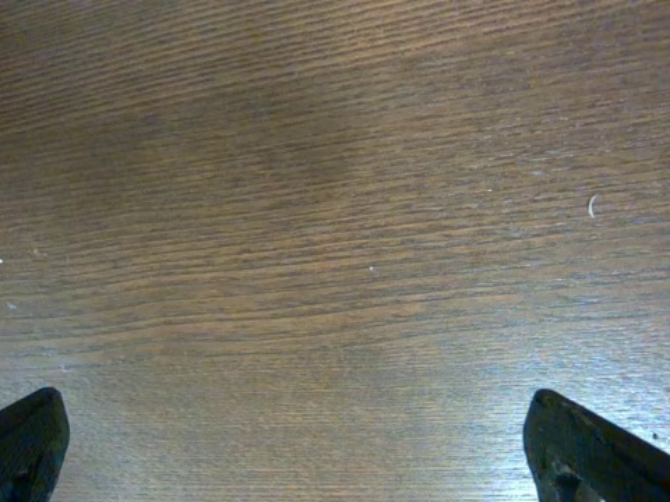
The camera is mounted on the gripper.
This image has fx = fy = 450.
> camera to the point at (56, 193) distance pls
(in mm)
Roughly 187 mm from the viewpoint.
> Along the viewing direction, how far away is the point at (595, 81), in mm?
The depth is 164 mm.
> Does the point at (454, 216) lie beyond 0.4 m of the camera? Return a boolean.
false
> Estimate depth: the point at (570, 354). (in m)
It's roughly 0.18 m from the lens.
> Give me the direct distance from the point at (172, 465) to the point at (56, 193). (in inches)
roughly 5 in
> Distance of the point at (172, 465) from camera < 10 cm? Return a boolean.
false
